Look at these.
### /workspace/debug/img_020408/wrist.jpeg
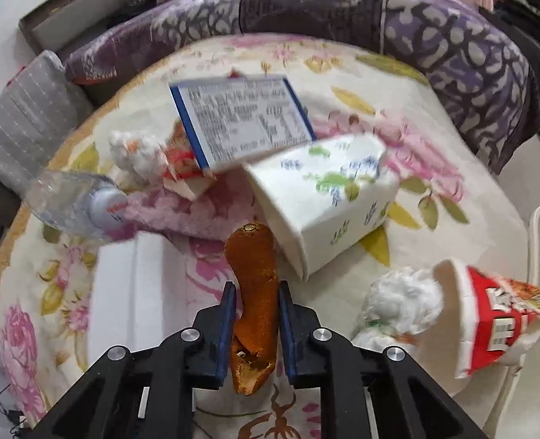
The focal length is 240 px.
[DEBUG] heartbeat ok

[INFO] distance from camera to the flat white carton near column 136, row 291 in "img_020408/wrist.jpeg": 11.1 centimeters.
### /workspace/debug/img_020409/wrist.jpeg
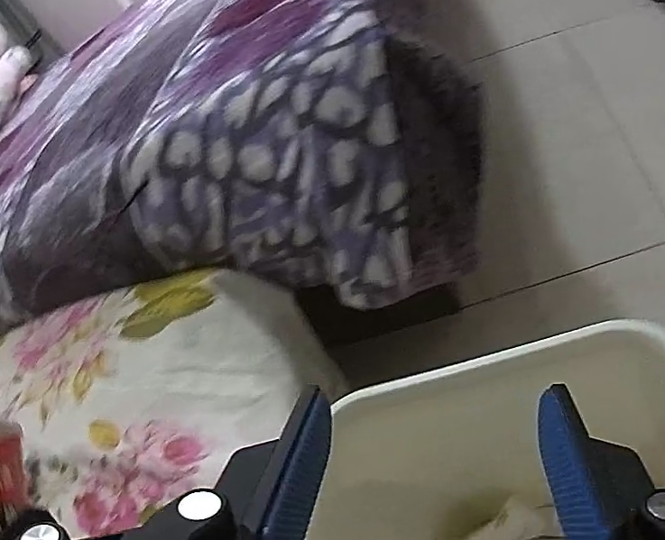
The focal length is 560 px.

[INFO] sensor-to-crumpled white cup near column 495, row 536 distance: 37.9 centimeters.
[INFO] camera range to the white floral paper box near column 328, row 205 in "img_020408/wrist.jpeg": 10.7 centimeters.
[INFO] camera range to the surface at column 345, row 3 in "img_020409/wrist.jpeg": 52.3 centimeters.
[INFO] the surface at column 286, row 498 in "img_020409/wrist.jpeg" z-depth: 9.0 centimeters.
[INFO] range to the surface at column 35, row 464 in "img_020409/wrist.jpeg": 44.7 centimeters.
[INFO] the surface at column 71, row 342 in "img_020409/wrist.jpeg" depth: 54.8 centimeters.
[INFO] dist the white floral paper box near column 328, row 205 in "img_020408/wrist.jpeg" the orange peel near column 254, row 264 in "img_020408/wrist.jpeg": 4.3 centimeters.
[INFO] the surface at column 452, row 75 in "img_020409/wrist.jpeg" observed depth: 46.5 centimeters.
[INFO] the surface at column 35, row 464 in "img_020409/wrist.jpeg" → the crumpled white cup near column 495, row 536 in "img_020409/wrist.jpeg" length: 41.2 centimeters.
